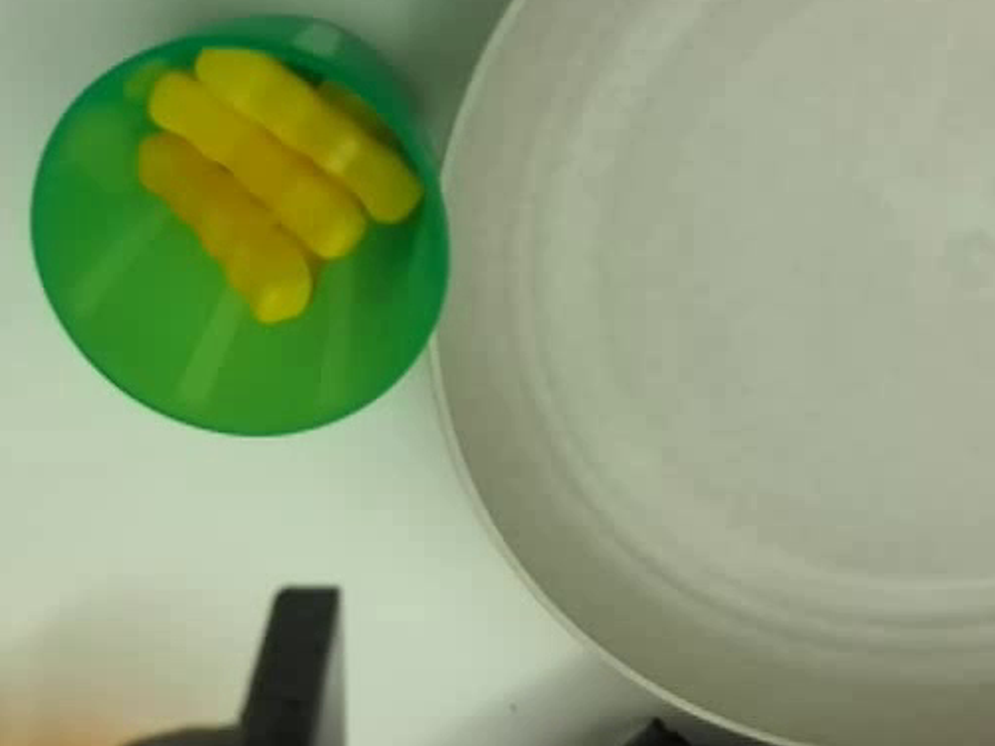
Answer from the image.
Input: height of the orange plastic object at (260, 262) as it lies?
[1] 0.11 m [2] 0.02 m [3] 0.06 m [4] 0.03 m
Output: [3]
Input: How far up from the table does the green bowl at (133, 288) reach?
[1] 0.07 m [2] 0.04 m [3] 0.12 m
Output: [1]
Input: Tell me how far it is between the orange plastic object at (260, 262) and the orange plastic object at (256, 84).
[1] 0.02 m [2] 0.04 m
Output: [2]
